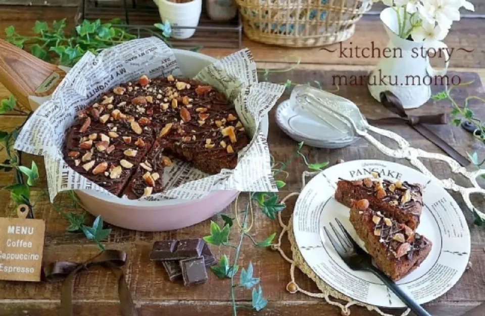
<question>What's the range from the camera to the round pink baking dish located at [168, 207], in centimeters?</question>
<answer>78.4 cm</answer>
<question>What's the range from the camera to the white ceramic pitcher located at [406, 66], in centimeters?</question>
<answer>95.1 cm</answer>
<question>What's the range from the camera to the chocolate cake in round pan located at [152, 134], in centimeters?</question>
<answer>89.0 cm</answer>
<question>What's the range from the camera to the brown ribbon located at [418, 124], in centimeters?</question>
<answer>94.9 cm</answer>
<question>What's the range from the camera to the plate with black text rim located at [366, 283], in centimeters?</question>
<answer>78.9 cm</answer>
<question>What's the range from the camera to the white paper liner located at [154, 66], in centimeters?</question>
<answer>94.0 cm</answer>
